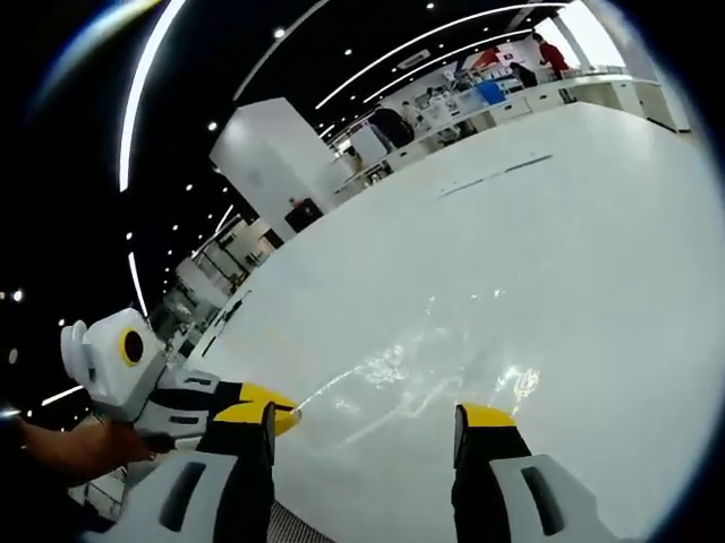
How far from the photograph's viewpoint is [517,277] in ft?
0.67

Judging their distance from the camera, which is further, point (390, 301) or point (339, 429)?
point (390, 301)

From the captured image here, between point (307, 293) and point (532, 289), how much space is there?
1.538 feet

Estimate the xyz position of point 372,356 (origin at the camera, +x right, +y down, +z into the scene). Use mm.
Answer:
(11, 71, 262)

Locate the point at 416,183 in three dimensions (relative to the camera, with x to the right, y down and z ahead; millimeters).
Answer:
(167, -338, 675)

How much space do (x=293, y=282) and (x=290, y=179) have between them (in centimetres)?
203.9

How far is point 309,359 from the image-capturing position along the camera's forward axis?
33.9cm

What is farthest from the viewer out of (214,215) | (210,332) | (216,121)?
(214,215)

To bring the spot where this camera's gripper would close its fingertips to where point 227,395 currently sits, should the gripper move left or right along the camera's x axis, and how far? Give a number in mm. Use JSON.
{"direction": "left", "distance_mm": 118}

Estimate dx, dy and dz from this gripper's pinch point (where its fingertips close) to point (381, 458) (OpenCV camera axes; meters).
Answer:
(0.004, 0.078, 0.032)

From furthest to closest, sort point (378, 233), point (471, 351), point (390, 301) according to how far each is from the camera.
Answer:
point (378, 233) → point (390, 301) → point (471, 351)

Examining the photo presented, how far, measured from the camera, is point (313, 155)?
2.42 metres

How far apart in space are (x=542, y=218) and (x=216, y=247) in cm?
612.9

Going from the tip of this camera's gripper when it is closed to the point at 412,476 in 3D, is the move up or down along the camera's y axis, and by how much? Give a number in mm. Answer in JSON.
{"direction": "down", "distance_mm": 77}

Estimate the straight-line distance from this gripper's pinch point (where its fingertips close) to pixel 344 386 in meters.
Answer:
0.14

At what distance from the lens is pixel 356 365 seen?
0.875ft

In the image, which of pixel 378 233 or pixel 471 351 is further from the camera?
pixel 378 233

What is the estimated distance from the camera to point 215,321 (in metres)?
1.37

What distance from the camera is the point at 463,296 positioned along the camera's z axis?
0.24 meters

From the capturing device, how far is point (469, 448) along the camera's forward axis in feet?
0.23

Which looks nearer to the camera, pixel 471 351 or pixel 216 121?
pixel 471 351

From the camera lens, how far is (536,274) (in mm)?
188

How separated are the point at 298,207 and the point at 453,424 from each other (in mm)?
2549

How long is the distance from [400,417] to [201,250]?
20.416ft

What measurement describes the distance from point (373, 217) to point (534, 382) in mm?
622

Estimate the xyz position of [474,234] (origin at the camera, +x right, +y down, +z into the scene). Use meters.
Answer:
(0.156, -0.082, 0.303)

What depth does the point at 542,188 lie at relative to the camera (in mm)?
265
